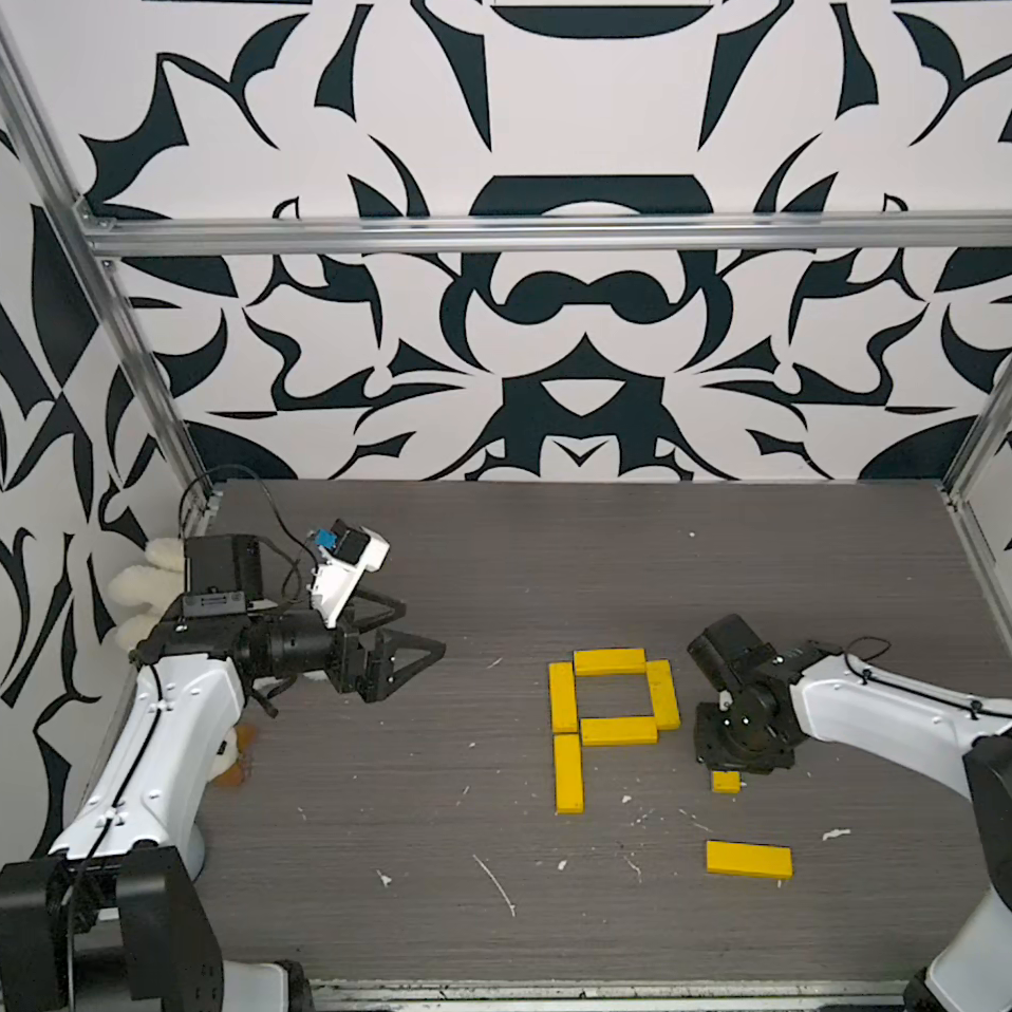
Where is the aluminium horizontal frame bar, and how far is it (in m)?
(265, 232), 0.944 m
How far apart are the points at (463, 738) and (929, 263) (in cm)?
82.2
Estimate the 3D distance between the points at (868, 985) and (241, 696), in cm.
67.8
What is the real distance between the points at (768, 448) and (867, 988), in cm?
73.7
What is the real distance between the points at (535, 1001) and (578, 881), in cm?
12.5
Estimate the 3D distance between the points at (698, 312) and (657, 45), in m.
0.318
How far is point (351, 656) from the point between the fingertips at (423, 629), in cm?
10.1
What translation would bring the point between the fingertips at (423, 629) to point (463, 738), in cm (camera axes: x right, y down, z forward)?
2.3, 14.5, 16.5
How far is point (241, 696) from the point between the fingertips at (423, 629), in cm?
22.4
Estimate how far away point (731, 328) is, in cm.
107.5
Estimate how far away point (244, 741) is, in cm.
95.1
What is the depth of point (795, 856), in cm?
86.8
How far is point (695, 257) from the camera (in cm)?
99.2
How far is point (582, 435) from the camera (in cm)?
120.2
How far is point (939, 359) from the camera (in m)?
1.113
